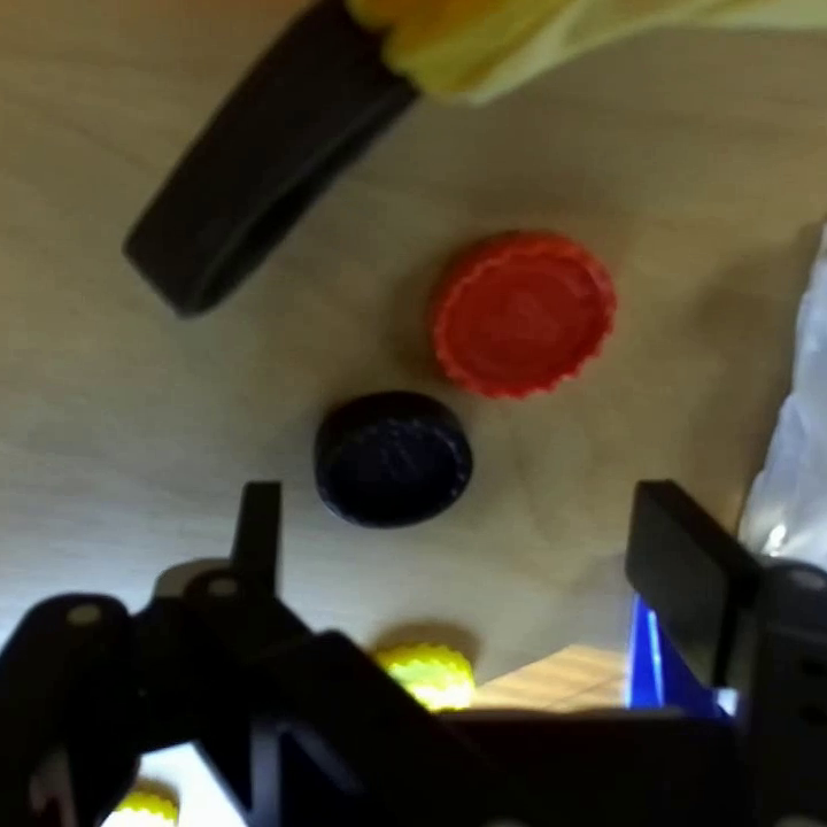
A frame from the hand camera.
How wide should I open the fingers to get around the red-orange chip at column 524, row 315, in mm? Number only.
33
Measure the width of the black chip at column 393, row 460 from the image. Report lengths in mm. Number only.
30
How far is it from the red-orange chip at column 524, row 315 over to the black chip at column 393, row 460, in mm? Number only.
37
